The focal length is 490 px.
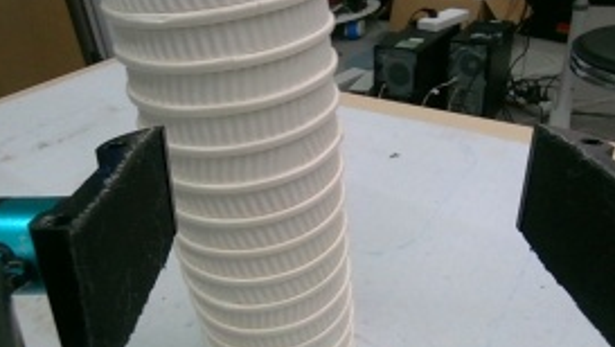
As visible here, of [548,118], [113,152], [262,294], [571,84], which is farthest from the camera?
[548,118]

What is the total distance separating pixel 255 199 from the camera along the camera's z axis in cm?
17.1

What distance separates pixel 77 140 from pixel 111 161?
1.612 ft

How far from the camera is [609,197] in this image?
0.083m

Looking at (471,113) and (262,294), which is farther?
(471,113)

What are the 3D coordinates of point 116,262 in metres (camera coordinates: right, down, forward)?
(-0.032, 0.015, 0.083)

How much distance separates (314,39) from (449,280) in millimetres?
204

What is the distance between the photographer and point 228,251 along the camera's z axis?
0.600ft

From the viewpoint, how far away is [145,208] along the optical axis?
9.5 centimetres

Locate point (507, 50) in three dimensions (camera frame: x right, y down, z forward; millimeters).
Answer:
(759, -465, 1856)

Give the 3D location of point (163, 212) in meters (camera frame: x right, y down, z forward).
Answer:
(-0.031, 0.008, 0.104)

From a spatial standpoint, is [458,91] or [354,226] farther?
[458,91]

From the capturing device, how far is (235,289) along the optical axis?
19.4cm

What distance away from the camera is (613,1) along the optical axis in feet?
5.472

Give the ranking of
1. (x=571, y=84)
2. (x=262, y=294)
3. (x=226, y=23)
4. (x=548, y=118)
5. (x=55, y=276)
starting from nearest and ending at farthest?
(x=55, y=276), (x=226, y=23), (x=262, y=294), (x=571, y=84), (x=548, y=118)

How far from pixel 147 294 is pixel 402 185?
32.5 centimetres

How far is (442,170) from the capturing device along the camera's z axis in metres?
0.417

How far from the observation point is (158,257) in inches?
3.97

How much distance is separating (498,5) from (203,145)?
2547 millimetres

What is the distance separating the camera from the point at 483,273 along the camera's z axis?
30.9 cm

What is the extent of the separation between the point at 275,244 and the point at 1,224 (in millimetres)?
110

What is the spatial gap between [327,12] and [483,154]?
309 mm
